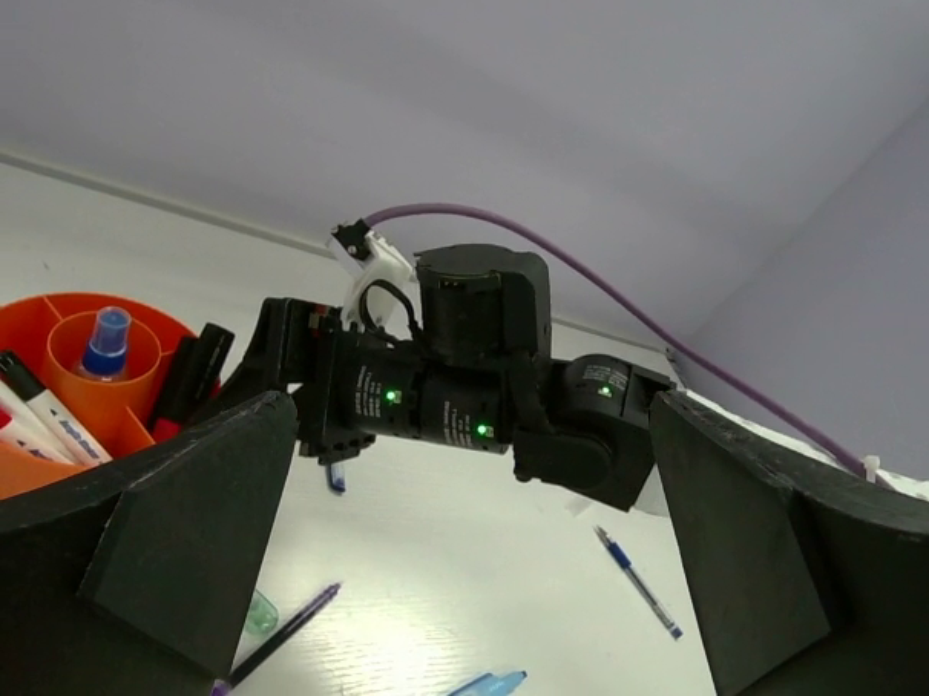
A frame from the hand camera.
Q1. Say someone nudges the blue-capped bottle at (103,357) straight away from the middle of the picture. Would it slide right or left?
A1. Left

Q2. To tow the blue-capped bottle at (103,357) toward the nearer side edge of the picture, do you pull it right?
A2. No

